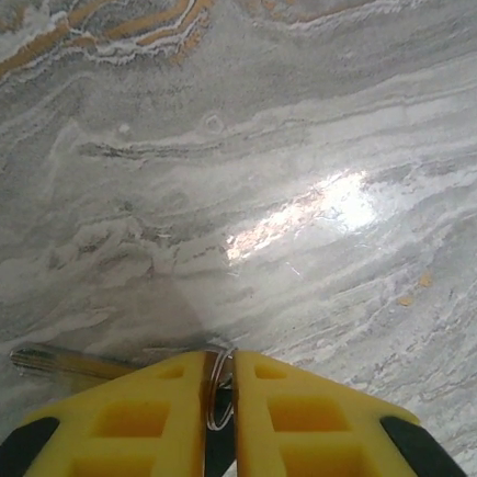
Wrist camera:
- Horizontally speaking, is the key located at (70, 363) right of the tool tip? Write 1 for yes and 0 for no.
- 0
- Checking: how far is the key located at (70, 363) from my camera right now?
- 88 mm
